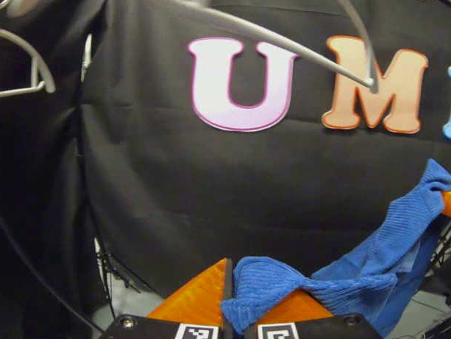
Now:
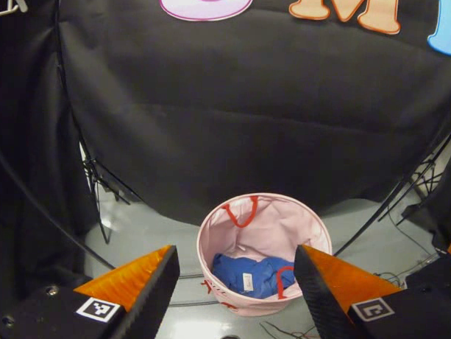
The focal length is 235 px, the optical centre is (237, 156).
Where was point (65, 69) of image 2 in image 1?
[85, 160]
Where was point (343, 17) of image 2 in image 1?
[371, 123]
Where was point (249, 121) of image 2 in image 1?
[277, 230]
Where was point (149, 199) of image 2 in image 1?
[161, 290]
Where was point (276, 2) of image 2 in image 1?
[310, 111]
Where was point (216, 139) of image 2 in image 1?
[243, 247]
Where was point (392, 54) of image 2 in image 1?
[411, 152]
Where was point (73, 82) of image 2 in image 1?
[93, 175]
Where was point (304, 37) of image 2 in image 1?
[334, 148]
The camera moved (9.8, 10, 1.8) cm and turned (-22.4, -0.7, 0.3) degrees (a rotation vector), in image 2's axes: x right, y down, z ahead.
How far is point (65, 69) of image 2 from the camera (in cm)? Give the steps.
Match in image 1: (85, 160)
Lens distortion: too large to triangulate
Depth by eye ≈ 56.6 cm
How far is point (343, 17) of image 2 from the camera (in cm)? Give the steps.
Match in image 1: (371, 123)
Lens distortion: too large to triangulate
Depth by eye ≈ 46.7 cm
